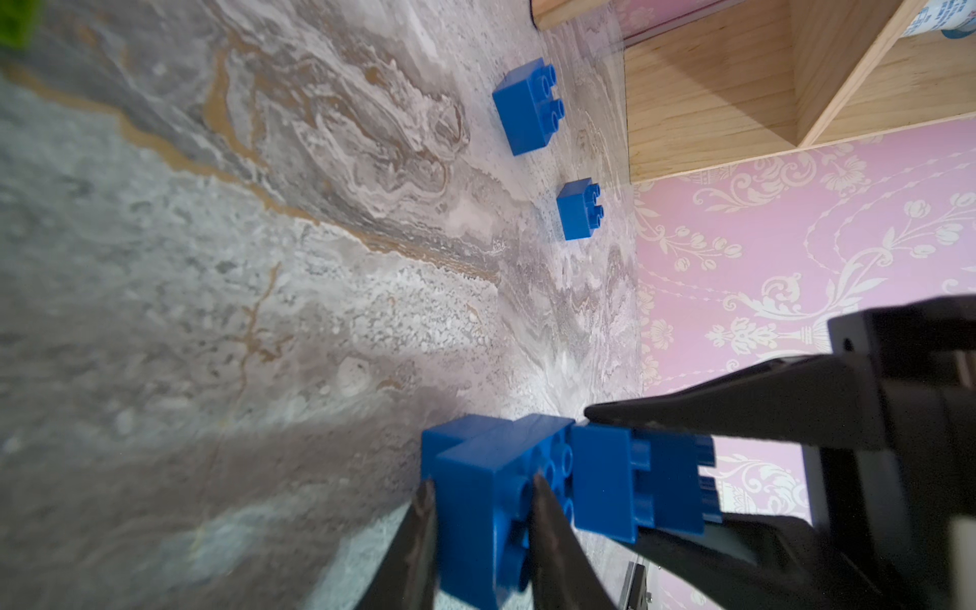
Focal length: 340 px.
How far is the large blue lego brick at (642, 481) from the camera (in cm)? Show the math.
Real size ≈ 4.8 cm
Opposite edges: (573, 484), (713, 479)
Size in pixels = √((713 - 573)² + (484 - 479)²) = 140 px
Depth = focal length × real size / size in pixels = 340 × 4.8 / 140 = 11.7 cm
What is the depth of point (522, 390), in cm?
18.4
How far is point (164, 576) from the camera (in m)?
0.06
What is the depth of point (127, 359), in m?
0.06
